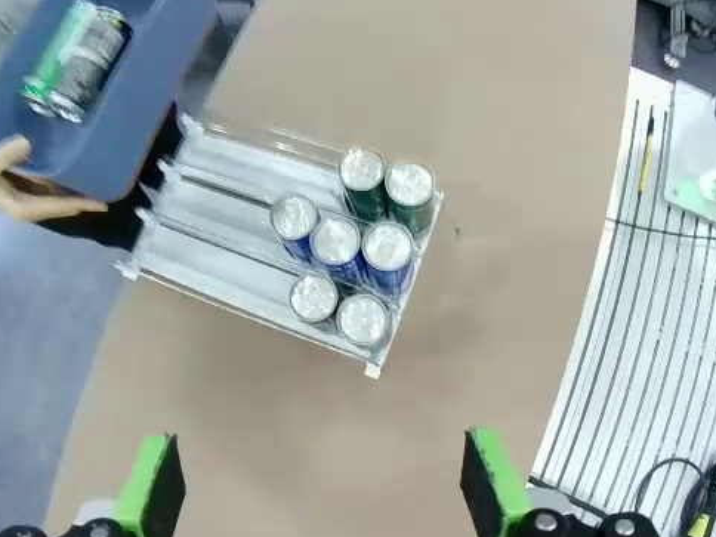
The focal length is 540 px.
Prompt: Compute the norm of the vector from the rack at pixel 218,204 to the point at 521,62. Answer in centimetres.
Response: 49

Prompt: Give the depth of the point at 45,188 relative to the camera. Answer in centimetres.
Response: 45

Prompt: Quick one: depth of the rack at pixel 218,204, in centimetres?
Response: 71

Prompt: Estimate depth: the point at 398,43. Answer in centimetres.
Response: 75

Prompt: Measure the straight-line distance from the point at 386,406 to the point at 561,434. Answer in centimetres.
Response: 29

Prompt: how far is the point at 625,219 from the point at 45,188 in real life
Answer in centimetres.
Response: 82

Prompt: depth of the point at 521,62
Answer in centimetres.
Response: 72

